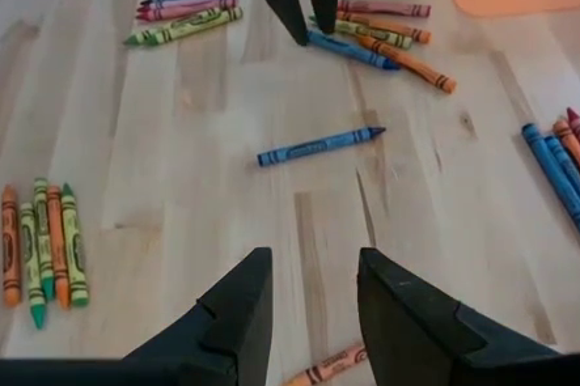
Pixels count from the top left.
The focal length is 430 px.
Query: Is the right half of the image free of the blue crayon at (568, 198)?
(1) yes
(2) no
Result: (2)
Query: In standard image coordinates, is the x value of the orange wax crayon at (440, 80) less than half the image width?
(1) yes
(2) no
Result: (2)
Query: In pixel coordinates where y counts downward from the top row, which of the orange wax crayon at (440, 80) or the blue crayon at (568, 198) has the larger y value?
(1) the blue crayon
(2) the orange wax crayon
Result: (1)
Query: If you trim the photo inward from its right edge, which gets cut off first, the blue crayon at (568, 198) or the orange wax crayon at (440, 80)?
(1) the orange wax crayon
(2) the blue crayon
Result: (2)
